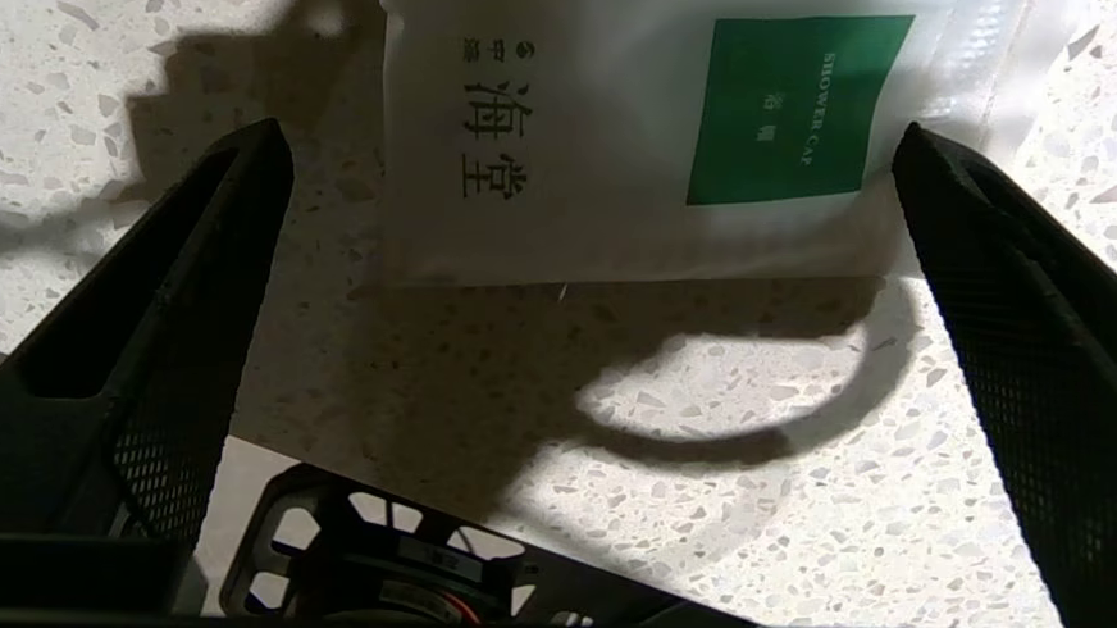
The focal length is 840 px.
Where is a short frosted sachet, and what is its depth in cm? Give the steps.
Location: (606, 58)
Opposite edges: (383, 68), (1049, 65)
Apparent size = √((1049 - 383)² + (68 - 65)²) = 666 px
True size ≈ 9.6 cm
Depth = focal length × true size / apparent size = 840 × 9.6 / 666 = 12.1 cm
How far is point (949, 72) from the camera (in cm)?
12.1
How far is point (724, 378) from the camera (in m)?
0.156
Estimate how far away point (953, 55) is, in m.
0.119
